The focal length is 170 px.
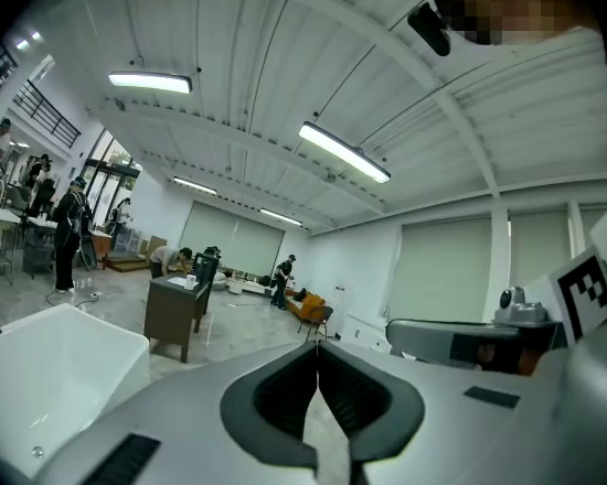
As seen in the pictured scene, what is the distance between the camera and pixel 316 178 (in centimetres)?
258.2

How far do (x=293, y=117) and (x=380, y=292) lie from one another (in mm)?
3055

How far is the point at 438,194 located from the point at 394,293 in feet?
5.97

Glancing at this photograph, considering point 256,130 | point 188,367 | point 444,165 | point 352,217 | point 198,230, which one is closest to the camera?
point 188,367

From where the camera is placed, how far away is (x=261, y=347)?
2.14 metres

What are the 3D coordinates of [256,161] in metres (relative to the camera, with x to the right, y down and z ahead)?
(-0.878, -1.514, 2.948)

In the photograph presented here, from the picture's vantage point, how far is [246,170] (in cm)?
332.8

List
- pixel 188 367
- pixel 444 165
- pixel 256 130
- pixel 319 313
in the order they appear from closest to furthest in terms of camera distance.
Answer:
pixel 188 367 → pixel 444 165 → pixel 256 130 → pixel 319 313

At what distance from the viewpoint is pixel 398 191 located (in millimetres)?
2523

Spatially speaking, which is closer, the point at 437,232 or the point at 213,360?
the point at 213,360

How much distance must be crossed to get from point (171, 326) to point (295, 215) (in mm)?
4035

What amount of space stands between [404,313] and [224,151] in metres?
4.28

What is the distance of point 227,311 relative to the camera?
325.1cm

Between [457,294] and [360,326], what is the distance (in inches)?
59.20

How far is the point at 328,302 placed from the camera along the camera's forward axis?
4.08 metres

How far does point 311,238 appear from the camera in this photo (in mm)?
5676

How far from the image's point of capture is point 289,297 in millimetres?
4829

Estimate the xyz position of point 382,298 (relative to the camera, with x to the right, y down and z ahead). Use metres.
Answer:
(1.421, 0.997, 2.711)

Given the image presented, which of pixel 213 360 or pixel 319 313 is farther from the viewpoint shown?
pixel 319 313

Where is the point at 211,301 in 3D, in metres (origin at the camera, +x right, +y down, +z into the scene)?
(-2.179, 1.345, 3.528)

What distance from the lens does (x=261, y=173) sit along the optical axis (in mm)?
3335

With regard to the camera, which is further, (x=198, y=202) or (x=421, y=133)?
(x=198, y=202)

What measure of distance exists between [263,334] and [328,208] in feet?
10.45
